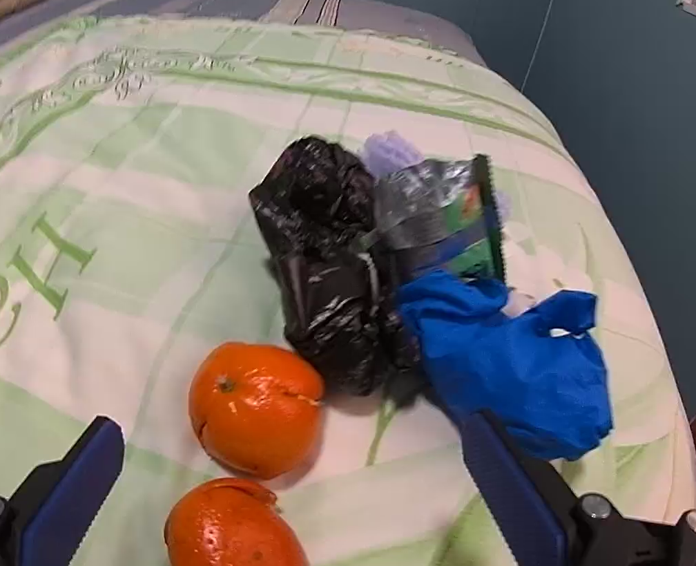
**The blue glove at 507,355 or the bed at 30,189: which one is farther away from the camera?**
The bed.

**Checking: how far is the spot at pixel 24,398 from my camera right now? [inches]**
6.2 in.

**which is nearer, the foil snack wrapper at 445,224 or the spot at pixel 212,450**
The spot at pixel 212,450.

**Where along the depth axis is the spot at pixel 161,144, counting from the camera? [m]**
0.337 m.

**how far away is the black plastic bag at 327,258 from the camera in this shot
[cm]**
20.2 cm.

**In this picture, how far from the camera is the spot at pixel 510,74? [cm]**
151.2 cm.

